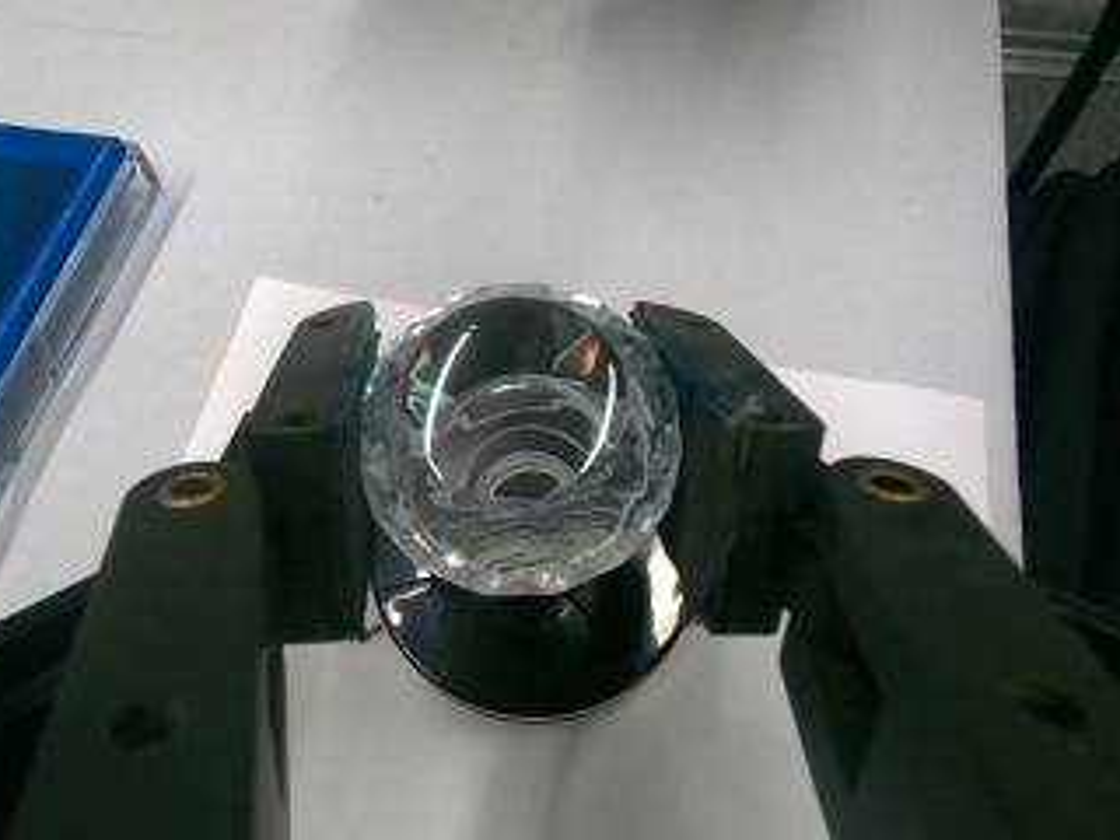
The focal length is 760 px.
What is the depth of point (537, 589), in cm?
8.4
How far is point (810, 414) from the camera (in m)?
0.081
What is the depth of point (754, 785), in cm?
11.8
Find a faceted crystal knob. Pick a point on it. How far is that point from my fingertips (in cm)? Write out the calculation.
Where the fingertips would meet: at (500, 388), depth ~ 10.8 cm
Faceted crystal knob: at (519, 404), depth ~ 9.1 cm
Ahead = object depth - fingertip depth = 9.1 - 10.8 = -1.7 cm
Right of the fingertips ~ 0.2 cm
Down from the fingertips ~ 0.3 cm
Straight-line distance = sqrt(ahead**2 + right**2 + down**2) = sqrt((-1.7)**2 + 0.2**2 + 0.3**2) = 1.7 cm
